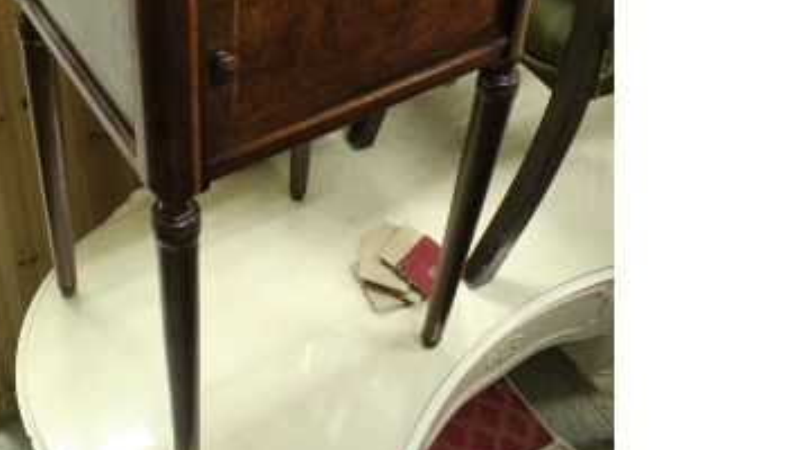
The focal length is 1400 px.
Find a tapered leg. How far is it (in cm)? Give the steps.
Location: (471, 187)
Edge pixels: (428, 347), (505, 64)
Size in the image = √((505 - 428)² + (347 - 64)²) = 293 px
Real size ≈ 32.1 cm
Depth = focal length × real size / size in the image = 1400 × 32.1 / 293 = 153.4 cm
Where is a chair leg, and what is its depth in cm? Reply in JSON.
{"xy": [559, 102], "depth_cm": 167.0}
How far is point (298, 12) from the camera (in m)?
1.26
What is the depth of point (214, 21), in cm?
121.3
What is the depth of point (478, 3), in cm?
140.3
